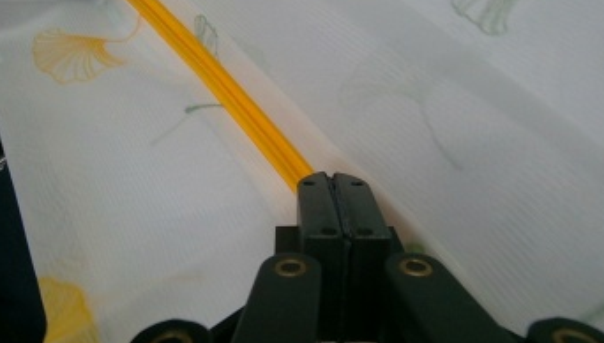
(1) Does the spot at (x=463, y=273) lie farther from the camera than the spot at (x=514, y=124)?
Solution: no
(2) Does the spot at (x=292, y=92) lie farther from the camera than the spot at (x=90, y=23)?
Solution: no
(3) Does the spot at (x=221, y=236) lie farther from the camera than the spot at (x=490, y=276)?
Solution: yes
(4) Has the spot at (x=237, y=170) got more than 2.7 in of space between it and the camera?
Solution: yes
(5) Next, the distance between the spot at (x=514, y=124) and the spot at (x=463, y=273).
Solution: approx. 2.1 in
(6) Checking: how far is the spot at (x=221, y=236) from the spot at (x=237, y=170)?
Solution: approx. 1.0 in
